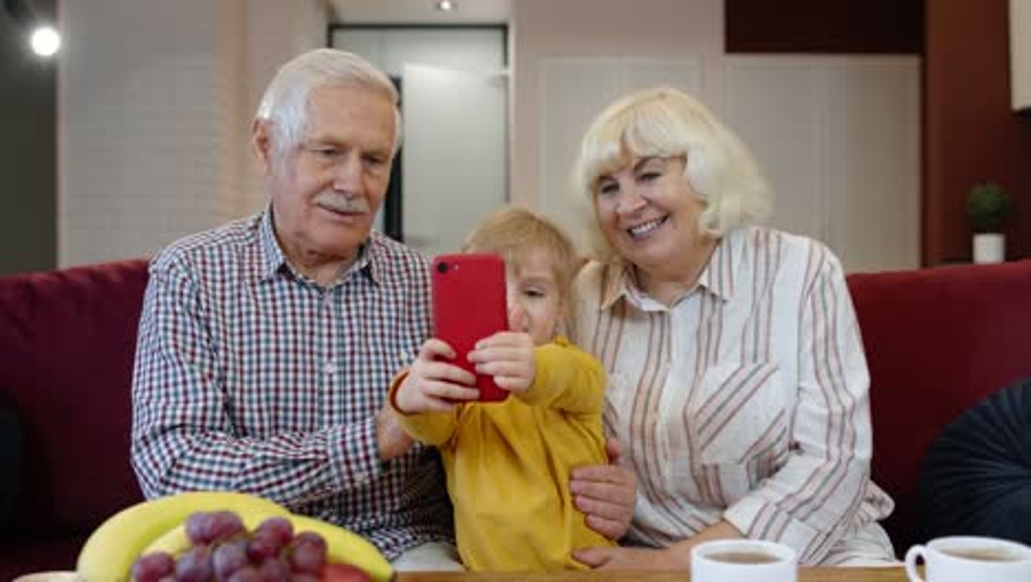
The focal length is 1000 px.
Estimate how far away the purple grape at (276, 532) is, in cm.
74.0
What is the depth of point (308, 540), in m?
0.751
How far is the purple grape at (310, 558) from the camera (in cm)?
72.3
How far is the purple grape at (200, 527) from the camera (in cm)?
73.6
